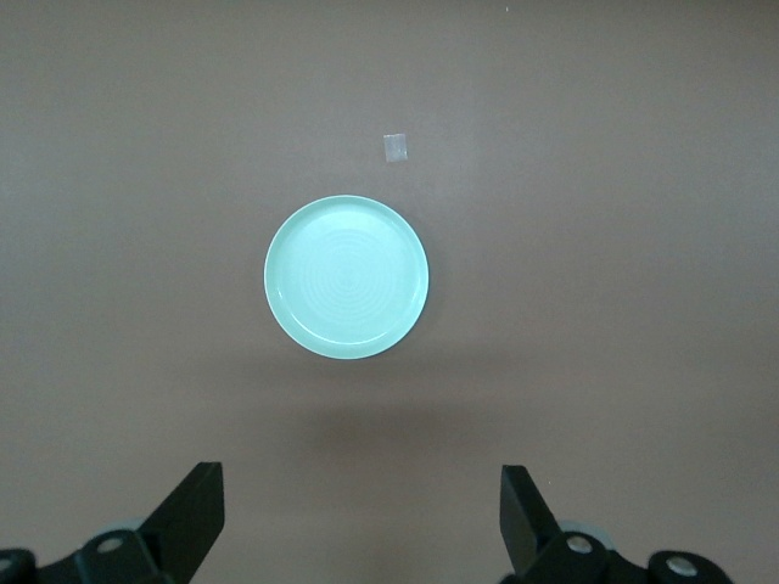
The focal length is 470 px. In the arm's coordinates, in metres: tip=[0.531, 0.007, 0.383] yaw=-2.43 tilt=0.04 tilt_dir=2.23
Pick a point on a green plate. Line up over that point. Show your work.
Green plate: at (345, 262)
Spot straight below the gripper: (385, 310)
Offset right in the picture ≈ -0.044 m
Offset up in the picture ≈ 0.056 m
Picture right, in the arm's axes = (cos(yaw), sin(yaw)) = (cos(-2.43), sin(-2.43)) = (-0.757, -0.653)
Picture up, in the arm's axes = (-sin(yaw), cos(yaw)) = (0.653, -0.757)
Move = offset right × picture right + offset up × picture up = -0.044 × (-0.757, -0.653) + 0.056 × (0.653, -0.757) = (0.070, -0.014) m
New position = tip + move = (0.531, 0.007) + (0.070, -0.014) = (0.601, -0.007) m
Distance to move = √(0.070² + (-0.014)²) = 0.071 m
Already lined up (within 0.02 m)? 0.071 ≥ 0.02, so no
